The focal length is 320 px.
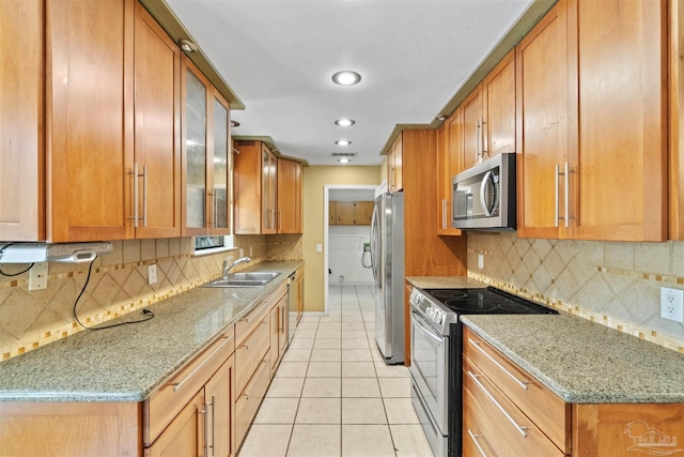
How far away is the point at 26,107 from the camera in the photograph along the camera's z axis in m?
0.96

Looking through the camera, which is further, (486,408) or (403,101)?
(403,101)

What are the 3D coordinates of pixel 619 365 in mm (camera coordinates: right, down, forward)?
(947, 467, 1085)

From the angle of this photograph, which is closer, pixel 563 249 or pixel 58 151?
pixel 58 151

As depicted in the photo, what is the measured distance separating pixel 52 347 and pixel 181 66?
1.48 metres

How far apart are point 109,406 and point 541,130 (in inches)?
79.4

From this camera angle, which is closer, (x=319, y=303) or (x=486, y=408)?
(x=486, y=408)

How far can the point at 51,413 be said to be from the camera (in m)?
0.94

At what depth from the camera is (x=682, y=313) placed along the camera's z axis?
1.16m

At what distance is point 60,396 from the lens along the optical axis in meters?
0.92

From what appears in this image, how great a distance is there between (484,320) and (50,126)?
1905mm

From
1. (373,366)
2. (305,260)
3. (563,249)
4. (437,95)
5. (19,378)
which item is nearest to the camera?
(19,378)

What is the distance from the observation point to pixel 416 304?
7.59 ft

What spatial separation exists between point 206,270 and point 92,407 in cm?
188

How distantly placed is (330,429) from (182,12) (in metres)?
2.54

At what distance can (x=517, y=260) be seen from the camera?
2.25 metres

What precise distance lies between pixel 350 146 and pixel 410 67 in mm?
1882

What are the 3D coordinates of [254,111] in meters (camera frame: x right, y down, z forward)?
(-0.75, -1.00, 2.73)

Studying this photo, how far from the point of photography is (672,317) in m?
1.19

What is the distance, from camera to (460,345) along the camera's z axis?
1.74 meters

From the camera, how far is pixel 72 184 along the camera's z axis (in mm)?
1057

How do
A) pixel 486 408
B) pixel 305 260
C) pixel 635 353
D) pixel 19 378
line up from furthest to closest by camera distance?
pixel 305 260
pixel 486 408
pixel 635 353
pixel 19 378

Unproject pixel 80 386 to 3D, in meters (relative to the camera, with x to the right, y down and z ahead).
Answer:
(-0.78, 0.47, 0.94)
